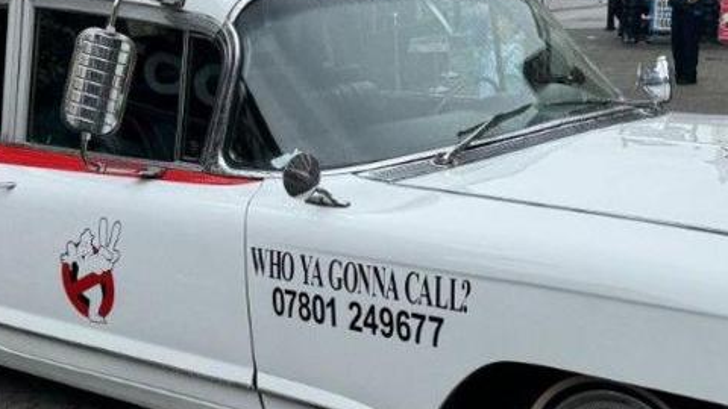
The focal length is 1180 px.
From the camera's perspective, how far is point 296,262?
334 centimetres

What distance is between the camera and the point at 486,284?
298 cm

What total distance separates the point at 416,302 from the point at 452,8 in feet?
4.62

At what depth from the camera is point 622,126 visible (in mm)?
4080

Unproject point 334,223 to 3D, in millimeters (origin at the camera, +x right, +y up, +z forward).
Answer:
(-81, -51, 3258)

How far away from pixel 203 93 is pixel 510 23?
1268 mm

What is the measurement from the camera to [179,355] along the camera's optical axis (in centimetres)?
373

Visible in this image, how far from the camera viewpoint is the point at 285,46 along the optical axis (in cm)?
365

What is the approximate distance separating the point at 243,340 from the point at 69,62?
4.09 ft

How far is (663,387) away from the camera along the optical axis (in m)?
2.74

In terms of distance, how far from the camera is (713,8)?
746 inches

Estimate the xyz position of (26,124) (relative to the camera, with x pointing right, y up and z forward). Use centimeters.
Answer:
(-119, 28, 419)

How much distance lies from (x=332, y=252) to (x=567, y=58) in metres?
1.64

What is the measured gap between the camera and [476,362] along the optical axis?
305 centimetres

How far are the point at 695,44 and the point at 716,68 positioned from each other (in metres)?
1.98

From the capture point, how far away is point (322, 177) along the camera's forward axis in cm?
343

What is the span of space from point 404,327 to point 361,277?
0.18 meters

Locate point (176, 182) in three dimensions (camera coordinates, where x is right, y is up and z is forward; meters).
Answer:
(-0.58, 0.07, 3.66)
